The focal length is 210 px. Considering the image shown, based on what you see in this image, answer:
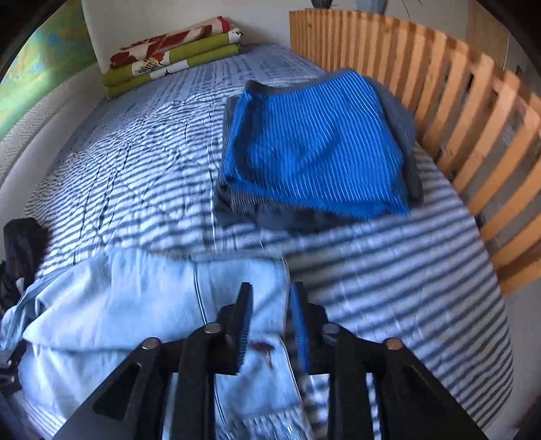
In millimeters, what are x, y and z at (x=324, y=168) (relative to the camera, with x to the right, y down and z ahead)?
(56, -69, 212)

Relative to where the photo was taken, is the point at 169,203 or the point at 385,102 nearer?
the point at 385,102

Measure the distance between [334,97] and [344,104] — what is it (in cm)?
2.2

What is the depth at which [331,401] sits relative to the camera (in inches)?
1.87

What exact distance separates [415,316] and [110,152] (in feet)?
2.308

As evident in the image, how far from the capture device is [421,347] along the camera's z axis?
0.521ft

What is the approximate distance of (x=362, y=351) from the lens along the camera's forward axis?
6.6 centimetres

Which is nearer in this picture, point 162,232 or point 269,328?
point 269,328

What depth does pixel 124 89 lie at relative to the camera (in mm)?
787

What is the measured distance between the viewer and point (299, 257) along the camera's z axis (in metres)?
0.227

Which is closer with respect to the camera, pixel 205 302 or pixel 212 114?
pixel 205 302

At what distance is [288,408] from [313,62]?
39.12 inches

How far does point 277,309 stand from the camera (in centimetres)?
17.8

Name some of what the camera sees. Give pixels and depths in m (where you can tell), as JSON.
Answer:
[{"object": "bright blue striped cloth", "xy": [314, 149], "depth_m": 0.216}, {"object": "slatted wooden board", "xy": [473, 135]}]

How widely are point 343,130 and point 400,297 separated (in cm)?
19.7

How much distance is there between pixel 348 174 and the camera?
0.202 m

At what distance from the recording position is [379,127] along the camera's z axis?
0.186 m

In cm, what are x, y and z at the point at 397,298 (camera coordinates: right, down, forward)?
(13.7, 7.1, 19.1)
